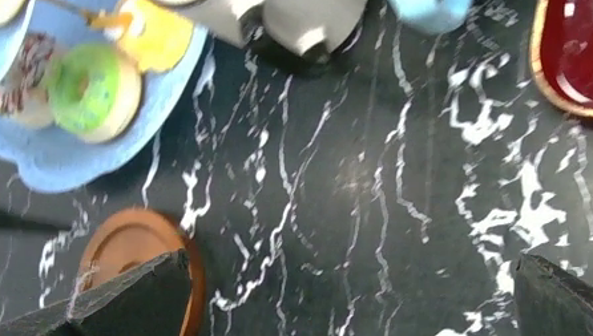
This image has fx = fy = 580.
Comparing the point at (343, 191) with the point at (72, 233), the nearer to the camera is the point at (343, 191).
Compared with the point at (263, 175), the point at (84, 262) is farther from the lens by 2.6 inches.
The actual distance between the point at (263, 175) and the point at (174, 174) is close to 2.9 inches.
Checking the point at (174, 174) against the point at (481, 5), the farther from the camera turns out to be the point at (174, 174).
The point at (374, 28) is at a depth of 12.6 inches.
